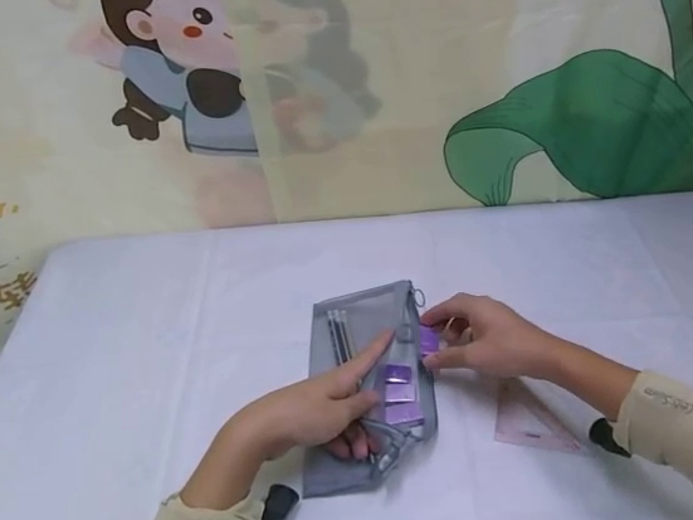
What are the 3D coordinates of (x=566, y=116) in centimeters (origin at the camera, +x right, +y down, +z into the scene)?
(23.9, -17.3, 61.7)

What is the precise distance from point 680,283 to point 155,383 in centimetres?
57.4

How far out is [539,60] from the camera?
55.5 centimetres

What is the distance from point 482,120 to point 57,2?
434mm

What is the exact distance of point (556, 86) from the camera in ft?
1.912

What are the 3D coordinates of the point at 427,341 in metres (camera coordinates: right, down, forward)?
(0.081, 0.088, 0.596)

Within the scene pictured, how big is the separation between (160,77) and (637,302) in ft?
1.863

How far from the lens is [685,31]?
0.531 meters

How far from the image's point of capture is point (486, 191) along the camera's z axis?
736 millimetres

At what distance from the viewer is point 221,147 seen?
2.166ft

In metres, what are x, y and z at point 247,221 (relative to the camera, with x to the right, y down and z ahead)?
(-0.128, -0.057, 0.776)

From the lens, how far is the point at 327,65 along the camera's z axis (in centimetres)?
56.5

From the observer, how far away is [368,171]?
2.282 ft

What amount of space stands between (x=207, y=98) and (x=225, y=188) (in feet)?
0.494

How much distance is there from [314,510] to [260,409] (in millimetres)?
121

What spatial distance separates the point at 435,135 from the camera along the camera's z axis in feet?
2.111

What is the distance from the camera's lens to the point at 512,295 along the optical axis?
656 mm

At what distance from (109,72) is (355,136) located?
26.4 centimetres
